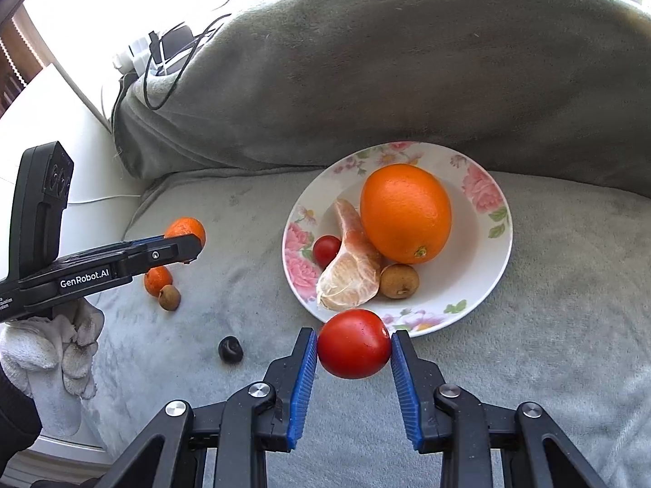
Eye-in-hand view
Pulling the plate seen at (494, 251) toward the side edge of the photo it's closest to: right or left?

Right.

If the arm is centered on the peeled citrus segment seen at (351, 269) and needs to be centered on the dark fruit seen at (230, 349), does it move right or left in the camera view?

Left.

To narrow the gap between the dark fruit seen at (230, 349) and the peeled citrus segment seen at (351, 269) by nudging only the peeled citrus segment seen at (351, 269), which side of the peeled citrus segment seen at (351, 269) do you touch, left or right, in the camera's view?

Right.

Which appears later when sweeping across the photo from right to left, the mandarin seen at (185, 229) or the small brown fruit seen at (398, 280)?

The mandarin.

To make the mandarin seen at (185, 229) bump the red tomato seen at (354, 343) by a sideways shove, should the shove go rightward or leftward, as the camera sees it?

Rightward.

